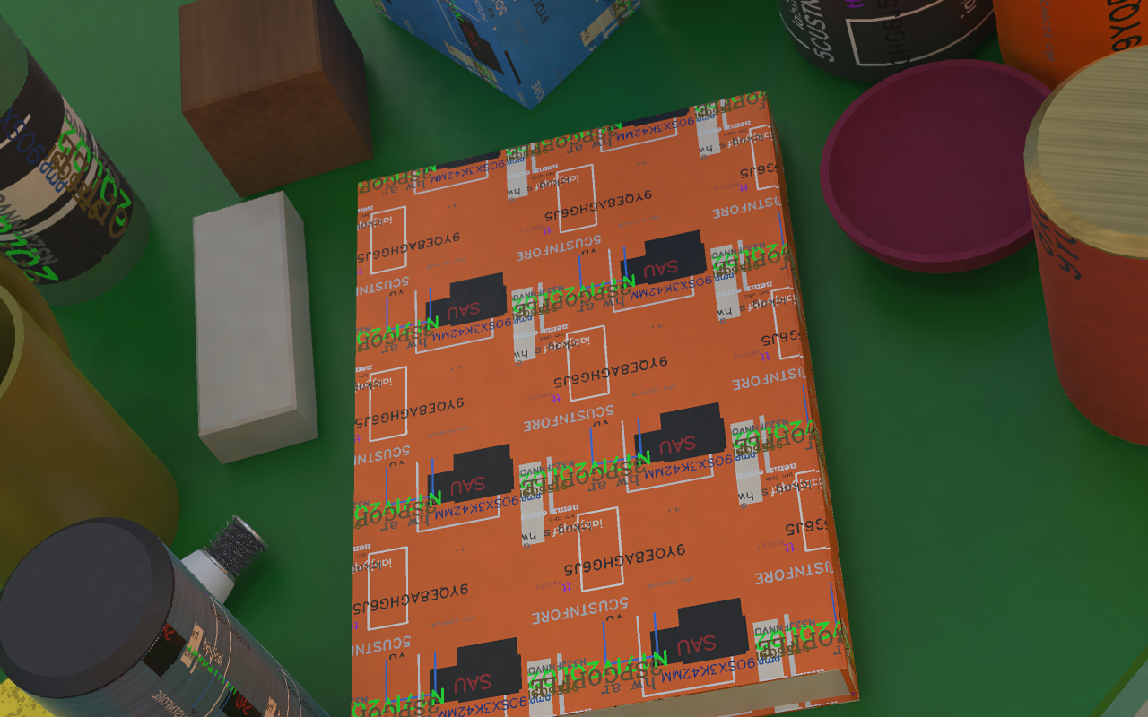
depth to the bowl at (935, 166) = 69 centimetres
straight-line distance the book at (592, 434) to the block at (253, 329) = 14 centimetres
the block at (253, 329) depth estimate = 71 centimetres
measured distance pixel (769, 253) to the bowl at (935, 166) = 7 centimetres
